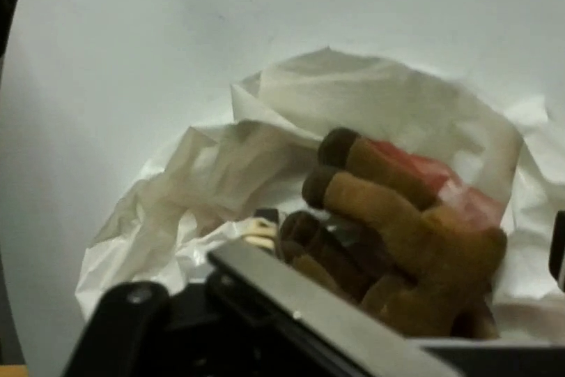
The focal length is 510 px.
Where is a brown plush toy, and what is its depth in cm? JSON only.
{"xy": [419, 265], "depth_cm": 26.6}
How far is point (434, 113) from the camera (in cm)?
29.9
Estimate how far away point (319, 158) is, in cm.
31.7
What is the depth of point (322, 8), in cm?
32.8
